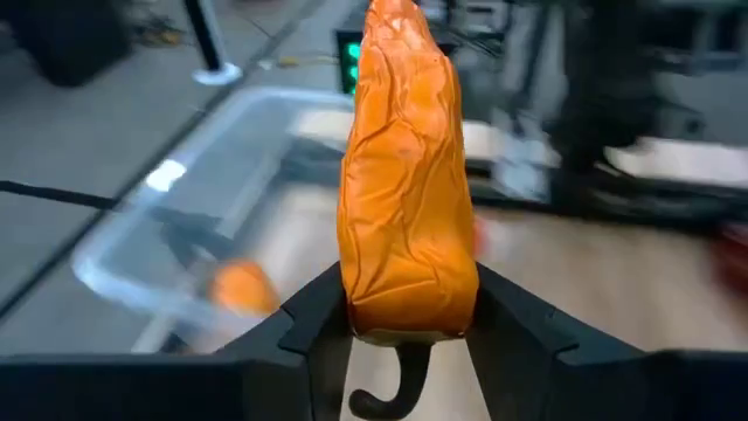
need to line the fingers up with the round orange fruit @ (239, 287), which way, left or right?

left

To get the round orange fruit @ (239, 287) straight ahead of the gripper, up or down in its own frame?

down

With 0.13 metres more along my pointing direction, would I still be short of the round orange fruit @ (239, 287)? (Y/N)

Y

